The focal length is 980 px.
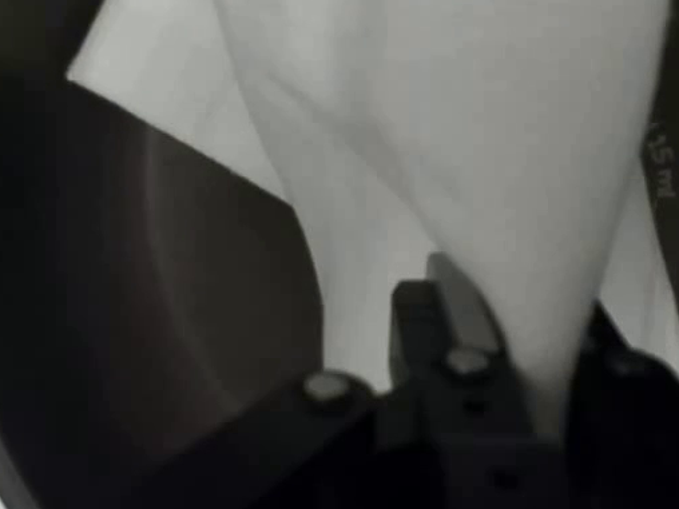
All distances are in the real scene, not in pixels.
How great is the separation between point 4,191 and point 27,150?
12 mm

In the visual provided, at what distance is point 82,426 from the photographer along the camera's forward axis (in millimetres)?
250

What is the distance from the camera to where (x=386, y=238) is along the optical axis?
0.178 m

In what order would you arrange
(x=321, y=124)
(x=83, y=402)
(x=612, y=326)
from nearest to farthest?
(x=612, y=326) < (x=321, y=124) < (x=83, y=402)

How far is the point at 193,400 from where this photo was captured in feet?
0.906

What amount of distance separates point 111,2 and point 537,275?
0.140 metres

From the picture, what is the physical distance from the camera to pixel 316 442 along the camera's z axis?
0.372ft

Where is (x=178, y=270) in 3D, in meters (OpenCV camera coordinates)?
(-0.045, 0.004, 0.270)

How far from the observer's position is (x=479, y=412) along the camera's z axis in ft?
0.392

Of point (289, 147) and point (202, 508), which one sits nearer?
point (202, 508)

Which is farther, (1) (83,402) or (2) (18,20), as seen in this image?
(1) (83,402)

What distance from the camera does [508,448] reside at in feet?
0.346

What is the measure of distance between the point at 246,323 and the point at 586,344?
0.145 metres

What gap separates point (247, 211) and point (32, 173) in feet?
0.190

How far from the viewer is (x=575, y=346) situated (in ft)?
0.471

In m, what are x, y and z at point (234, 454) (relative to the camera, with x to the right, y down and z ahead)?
(-0.012, 0.022, 0.108)

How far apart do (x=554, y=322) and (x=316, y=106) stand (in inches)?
2.40

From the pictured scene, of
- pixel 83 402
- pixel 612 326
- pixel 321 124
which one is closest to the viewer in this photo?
pixel 612 326

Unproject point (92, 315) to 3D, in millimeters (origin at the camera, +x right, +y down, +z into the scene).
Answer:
(-66, 16, 259)

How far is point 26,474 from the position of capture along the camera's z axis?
23.2cm

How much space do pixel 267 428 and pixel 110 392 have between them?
0.517ft

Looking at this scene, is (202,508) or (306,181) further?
(306,181)

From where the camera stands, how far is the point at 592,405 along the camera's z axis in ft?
0.442
